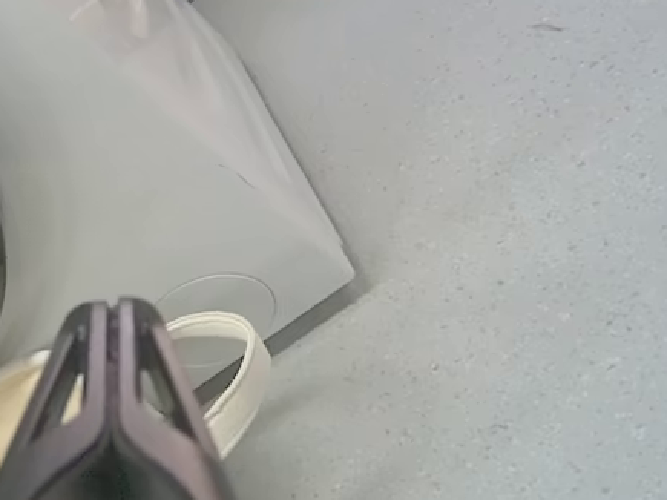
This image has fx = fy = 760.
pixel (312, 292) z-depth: 67.1 cm
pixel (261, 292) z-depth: 64.9 cm
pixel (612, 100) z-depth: 66.2 cm
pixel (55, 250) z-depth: 54.1 cm
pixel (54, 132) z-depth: 47.5 cm
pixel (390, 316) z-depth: 66.9 cm
